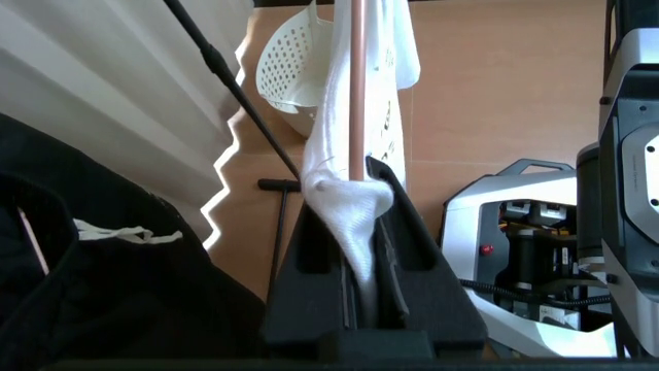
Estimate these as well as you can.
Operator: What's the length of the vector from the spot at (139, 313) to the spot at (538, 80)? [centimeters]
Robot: 151.4 cm
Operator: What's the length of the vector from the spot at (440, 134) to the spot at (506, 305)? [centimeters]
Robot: 69.1 cm
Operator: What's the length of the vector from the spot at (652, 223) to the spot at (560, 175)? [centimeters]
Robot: 74.0 cm
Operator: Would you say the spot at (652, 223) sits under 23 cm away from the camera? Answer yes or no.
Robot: No.
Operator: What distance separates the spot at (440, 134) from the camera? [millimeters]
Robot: I'd estimate 1355 mm.
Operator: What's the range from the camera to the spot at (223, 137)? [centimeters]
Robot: Roughly 142.4 cm from the viewpoint.
